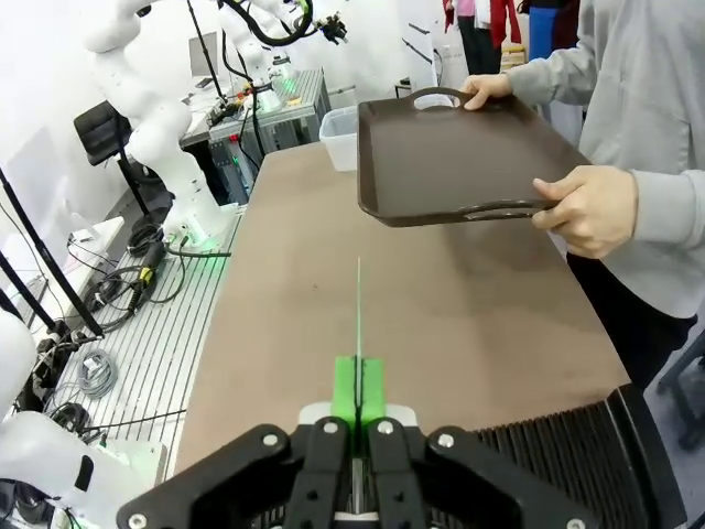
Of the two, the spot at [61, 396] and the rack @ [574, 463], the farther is the spot at [61, 396].
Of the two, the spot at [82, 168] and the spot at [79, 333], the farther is the spot at [82, 168].
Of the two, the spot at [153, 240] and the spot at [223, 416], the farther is the spot at [153, 240].
